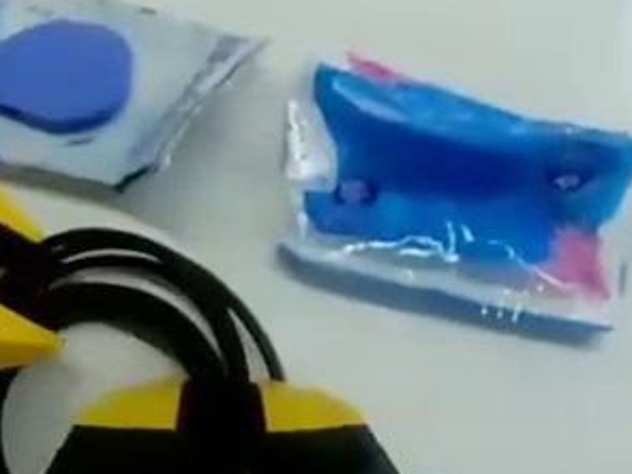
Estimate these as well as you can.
Q: Estimate the distance between the camera and the point at <166, 359>.
A: around 136 mm
Q: Say how far the point at <54, 389> is from the point at <166, 359>.
A: around 38 mm
Q: Is distance camera to the point at <20, 378> smaller than 60 mm?
A: nope
